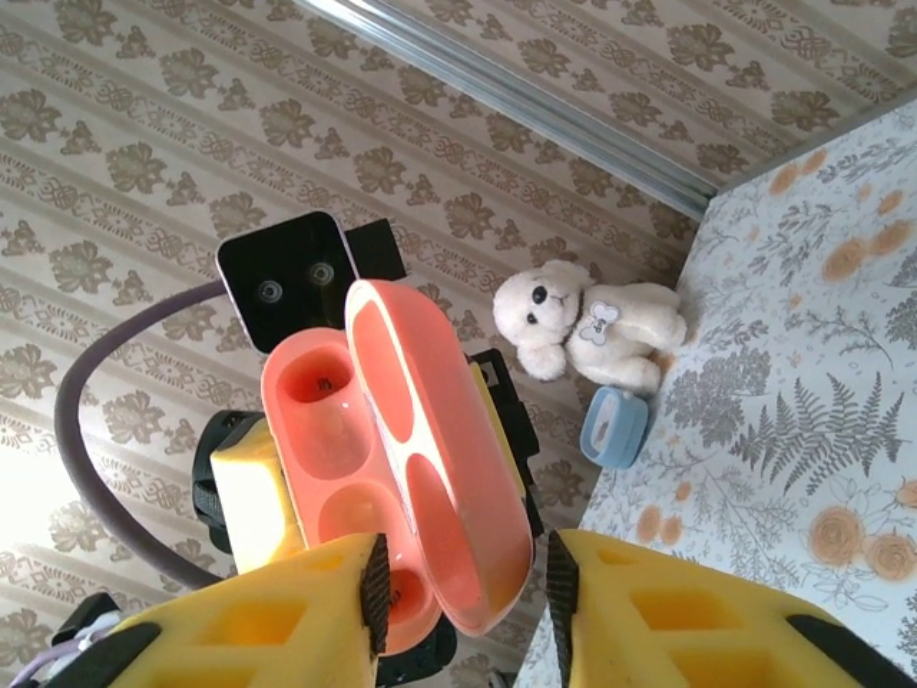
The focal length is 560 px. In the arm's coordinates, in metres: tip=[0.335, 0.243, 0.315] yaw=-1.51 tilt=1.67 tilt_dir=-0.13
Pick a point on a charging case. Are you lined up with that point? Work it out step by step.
Charging case: pixel (416, 459)
Going straight down, the gripper lands at: (469, 556)
Gap right in the image: about 0.011 m (measured in the arm's xy plane; from this camera angle, the point appears left of the landing spot)
Gap up in the image: about 0.000 m
Image right, in the arm's axes = (cos(yaw), sin(yaw)) = (cos(-1.51), sin(-1.51)) = (0.061, -0.998)
Image up, in the arm's axes = (-sin(yaw), cos(yaw)) = (0.998, 0.061)
Move = gap right * image right + gap up * image up = 0.011 * (0.061, -0.998) + 0.000 * (0.998, 0.061) = (0.001, -0.011) m
Target = tip + move = (0.335, 0.243) + (0.001, -0.011) = (0.336, 0.232) m
Distance to move = sqrt(0.001^2 + (-0.011)^2) = 0.011 m
Lined up (within 0.02 m)? 0.011 < 0.02, so yes
